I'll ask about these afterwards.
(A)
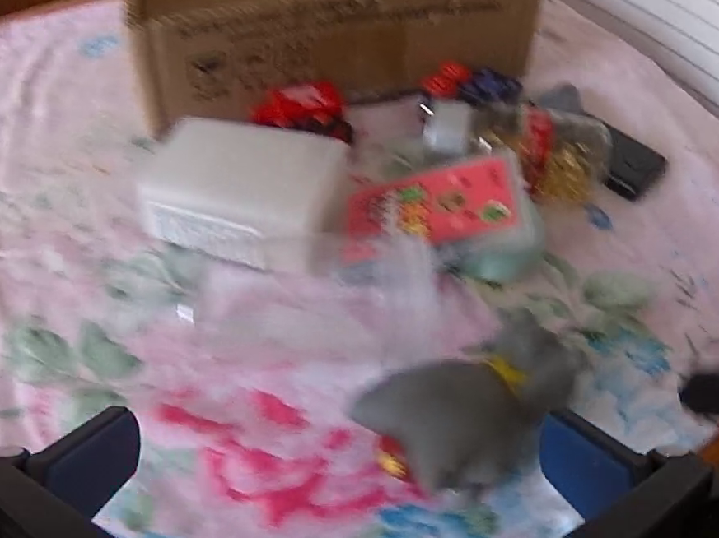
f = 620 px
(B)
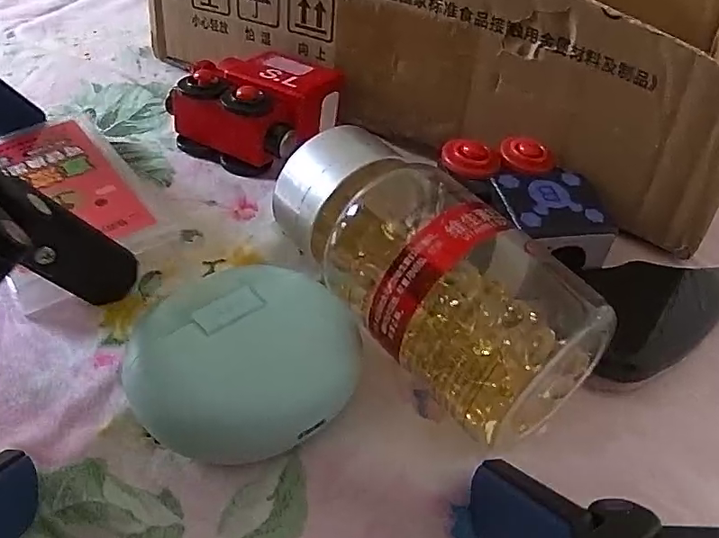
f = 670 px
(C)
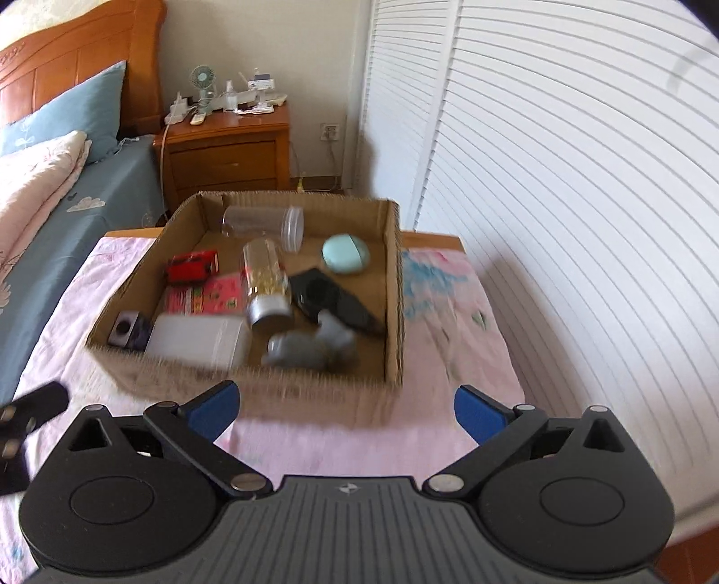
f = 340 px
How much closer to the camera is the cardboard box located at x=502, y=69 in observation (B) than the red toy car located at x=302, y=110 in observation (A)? 10.9 centimeters.
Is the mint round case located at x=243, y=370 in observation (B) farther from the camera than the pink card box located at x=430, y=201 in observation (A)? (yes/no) No.
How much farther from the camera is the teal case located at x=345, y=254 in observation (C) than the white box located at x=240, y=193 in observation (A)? 10.5 centimeters.
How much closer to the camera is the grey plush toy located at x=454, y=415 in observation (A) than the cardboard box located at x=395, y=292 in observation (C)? 9.3 centimeters.
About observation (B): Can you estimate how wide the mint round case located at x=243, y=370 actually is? About 5.7 centimeters.
